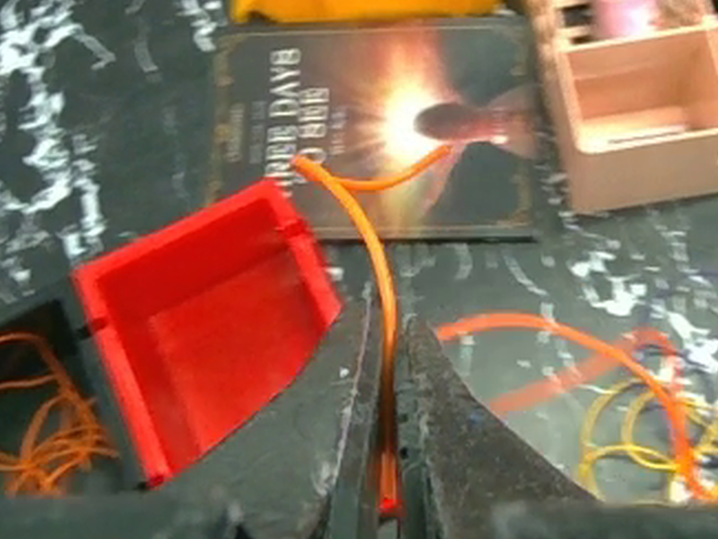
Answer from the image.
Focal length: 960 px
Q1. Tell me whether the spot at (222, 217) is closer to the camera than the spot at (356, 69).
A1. yes

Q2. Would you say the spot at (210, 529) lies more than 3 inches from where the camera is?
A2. no

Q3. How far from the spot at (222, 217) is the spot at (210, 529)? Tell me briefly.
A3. Just about 19.1 inches.

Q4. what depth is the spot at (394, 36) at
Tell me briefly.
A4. Around 23.8 inches.

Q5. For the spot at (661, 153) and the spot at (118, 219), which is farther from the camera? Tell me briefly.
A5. The spot at (118, 219), by depth.

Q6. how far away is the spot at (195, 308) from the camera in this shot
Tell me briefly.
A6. About 23.0 inches from the camera.

